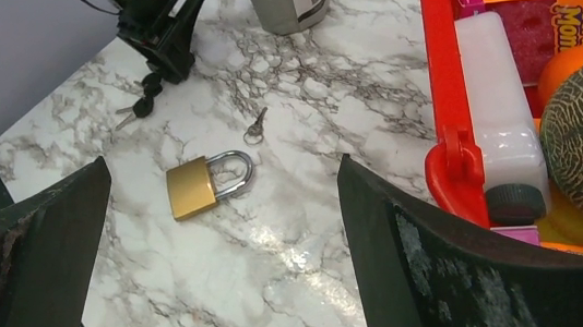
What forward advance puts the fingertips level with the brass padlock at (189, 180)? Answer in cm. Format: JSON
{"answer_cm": 17.5}
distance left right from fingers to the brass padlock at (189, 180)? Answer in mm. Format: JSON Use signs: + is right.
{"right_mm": -49}
